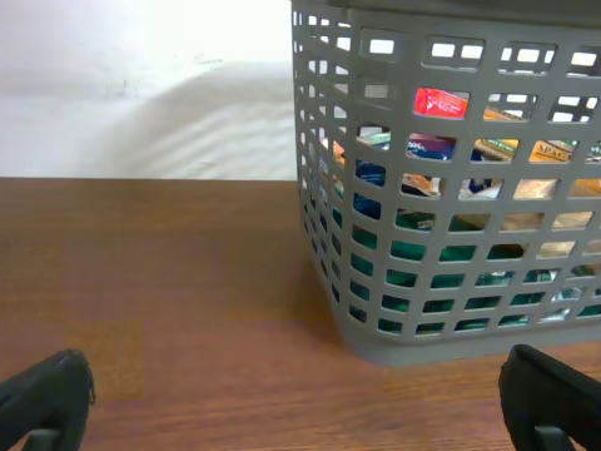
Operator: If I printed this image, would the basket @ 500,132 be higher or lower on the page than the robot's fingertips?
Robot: higher
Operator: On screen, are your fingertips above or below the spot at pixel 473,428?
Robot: above
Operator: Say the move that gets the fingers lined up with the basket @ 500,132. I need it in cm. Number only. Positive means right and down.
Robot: [+10, -2]
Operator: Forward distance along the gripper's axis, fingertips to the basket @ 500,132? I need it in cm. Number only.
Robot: 14
